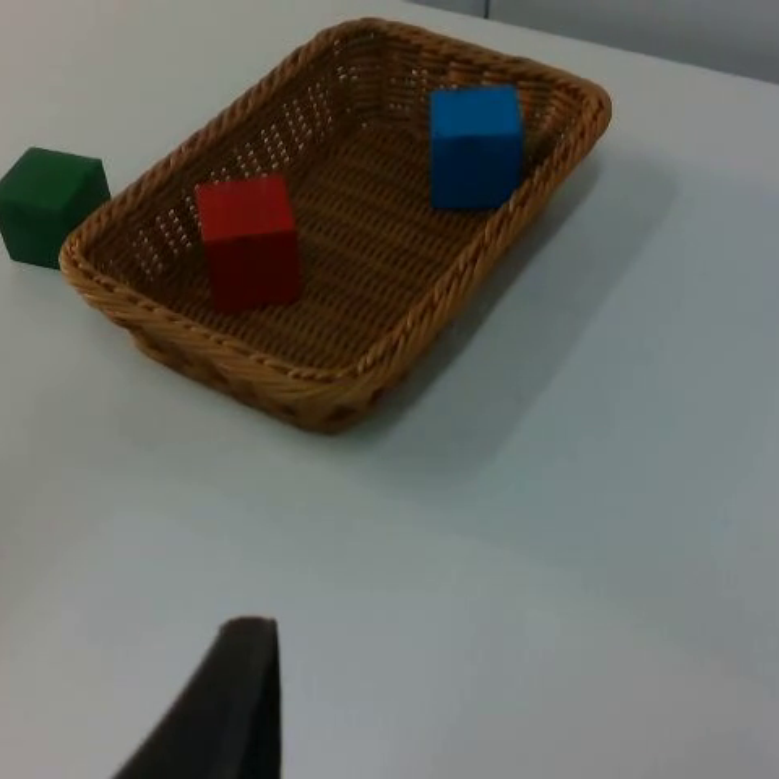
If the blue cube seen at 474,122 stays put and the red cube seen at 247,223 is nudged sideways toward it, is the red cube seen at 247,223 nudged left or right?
Right
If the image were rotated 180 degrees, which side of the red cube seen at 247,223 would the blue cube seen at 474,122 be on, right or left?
Left
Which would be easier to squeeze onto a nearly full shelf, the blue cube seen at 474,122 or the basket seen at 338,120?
The blue cube
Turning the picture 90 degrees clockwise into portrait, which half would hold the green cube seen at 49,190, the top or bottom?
Top
